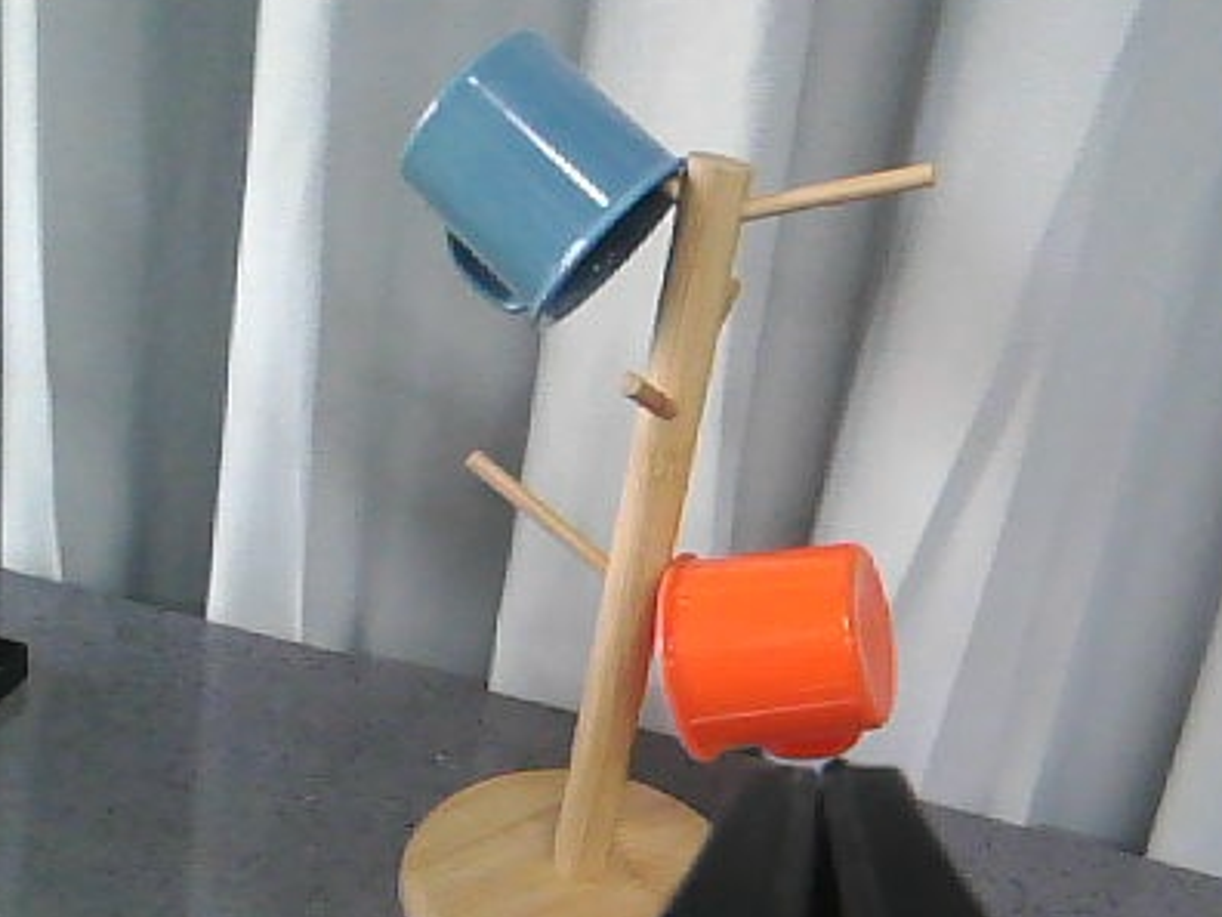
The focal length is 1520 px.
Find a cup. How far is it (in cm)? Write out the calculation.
Position in the image: (538, 174)
Edge pixels: (438, 99), (621, 261)
Span in pixels = √((621 − 438)² + (261 − 99)²) = 244 px
True span ≈ 7.5 cm
Distance = focal length × true span / span in pixels = 1520 × 7.5 / 244 = 46.7 cm
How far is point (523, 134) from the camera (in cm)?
47.4
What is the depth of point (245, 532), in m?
0.693
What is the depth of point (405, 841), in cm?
59.7
